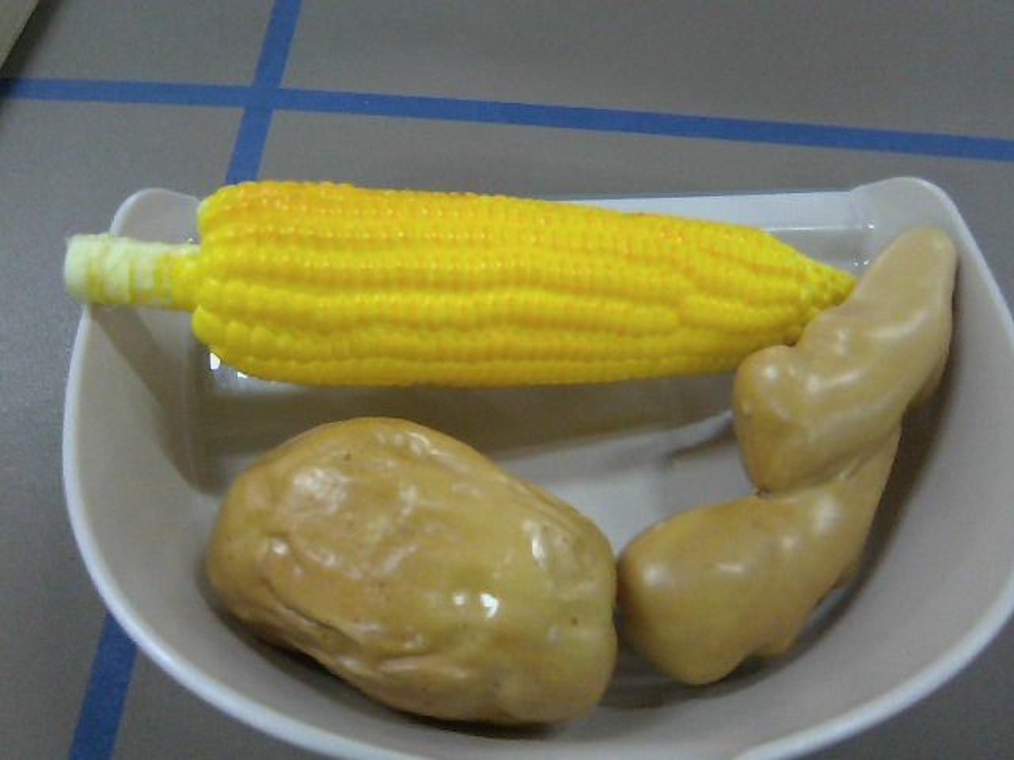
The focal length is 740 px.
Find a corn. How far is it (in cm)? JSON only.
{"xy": [325, 284], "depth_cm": 15.7}
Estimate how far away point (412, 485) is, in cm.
14.2
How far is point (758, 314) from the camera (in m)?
0.177
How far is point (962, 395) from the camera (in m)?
0.185
